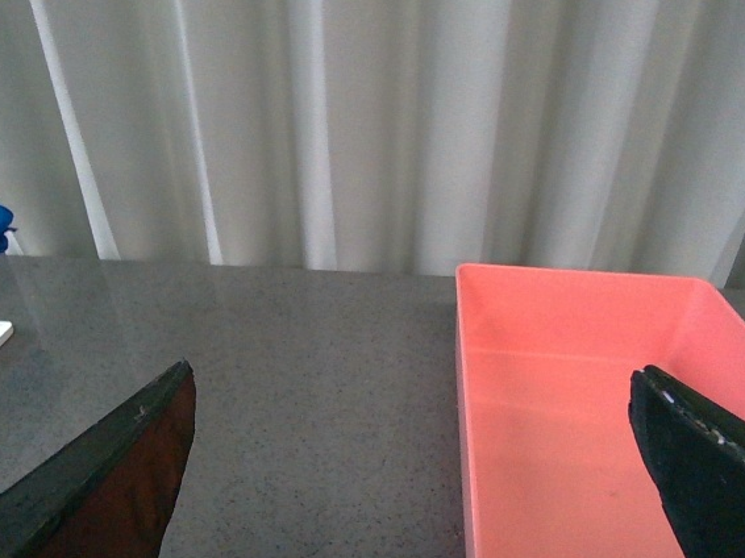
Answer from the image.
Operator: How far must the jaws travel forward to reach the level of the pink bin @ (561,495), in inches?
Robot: 7.5 inches
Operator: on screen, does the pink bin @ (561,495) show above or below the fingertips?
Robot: below
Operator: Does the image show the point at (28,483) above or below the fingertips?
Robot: below
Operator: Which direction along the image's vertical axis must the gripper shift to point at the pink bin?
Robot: down
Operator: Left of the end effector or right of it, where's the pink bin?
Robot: right
